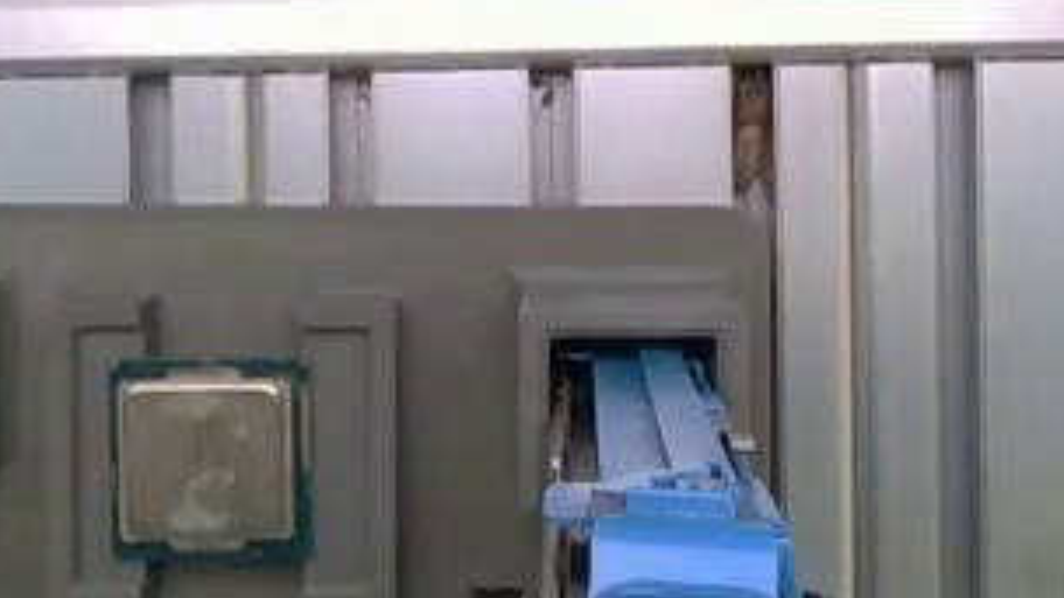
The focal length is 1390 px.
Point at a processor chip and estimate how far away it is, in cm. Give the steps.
Pixel: (208, 456)
Edges: (208, 365), (208, 554)
Size in the image = 554 − 365 = 189 px
Actual size ≈ 3.6 cm
Distance from the camera = focal length × actual size / size in the image = 1390 × 3.6 / 189 = 26.5 cm
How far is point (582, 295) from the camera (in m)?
0.24
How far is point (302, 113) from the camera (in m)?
0.28
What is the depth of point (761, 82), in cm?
28.2
